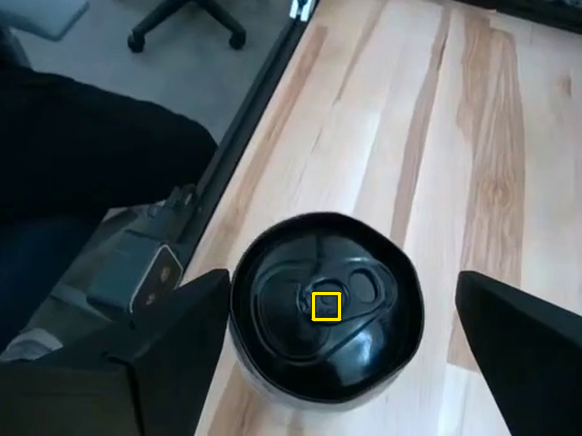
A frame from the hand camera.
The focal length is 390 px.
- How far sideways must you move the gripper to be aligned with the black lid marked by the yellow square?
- Left 5 mm.
